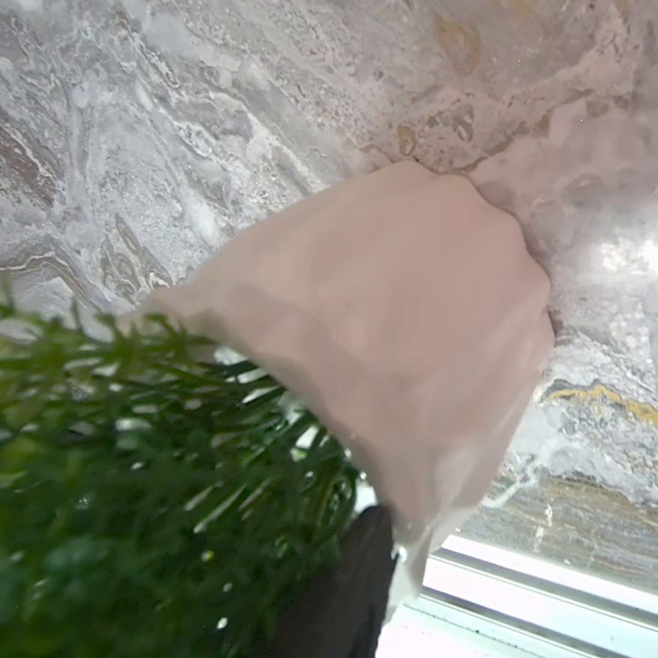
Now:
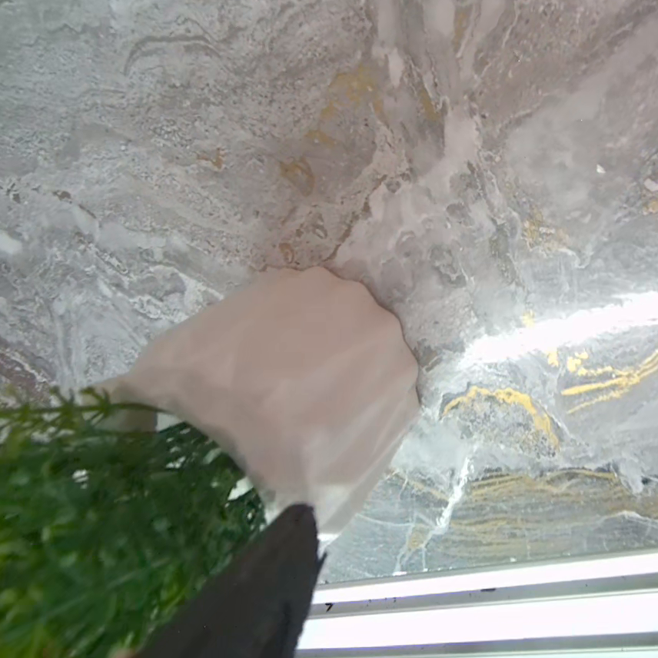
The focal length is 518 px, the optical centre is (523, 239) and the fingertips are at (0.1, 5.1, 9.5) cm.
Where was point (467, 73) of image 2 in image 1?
out of view
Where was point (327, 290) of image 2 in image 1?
[482, 221]
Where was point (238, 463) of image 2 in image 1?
[367, 473]
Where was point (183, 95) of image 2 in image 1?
out of view
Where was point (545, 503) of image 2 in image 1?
[634, 530]
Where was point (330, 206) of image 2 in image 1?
[491, 103]
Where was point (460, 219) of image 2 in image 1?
out of view
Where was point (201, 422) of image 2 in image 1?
[328, 408]
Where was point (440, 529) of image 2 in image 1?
[493, 503]
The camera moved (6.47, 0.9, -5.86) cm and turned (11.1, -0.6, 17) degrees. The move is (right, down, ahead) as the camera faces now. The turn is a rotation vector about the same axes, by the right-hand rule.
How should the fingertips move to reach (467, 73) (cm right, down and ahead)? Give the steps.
In image 1: out of view, so can't triangulate
Estimated depth: about 17.9 cm
Right of the camera: about -1.9 cm
Down from the camera: about -5.4 cm
Offset = (right, down, depth) - fingertips = (-1.9, -5.4, 17.9) - (0.1, 5.1, 9.5) = (-2.0, -10.5, 8.4) cm
If I closed now, would that point be between the fingertips? no
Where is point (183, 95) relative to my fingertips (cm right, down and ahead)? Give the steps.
In image 1: out of view, so can't triangulate
Estimated depth: about 21.4 cm
Right of the camera: about -14.1 cm
Down from the camera: about -5.6 cm
Offset = (right, down, depth) - fingertips = (-14.1, -5.6, 21.4) - (0.1, 5.1, 9.5) = (-14.2, -10.7, 11.9) cm
If I closed now, would that point be between the fingertips? no
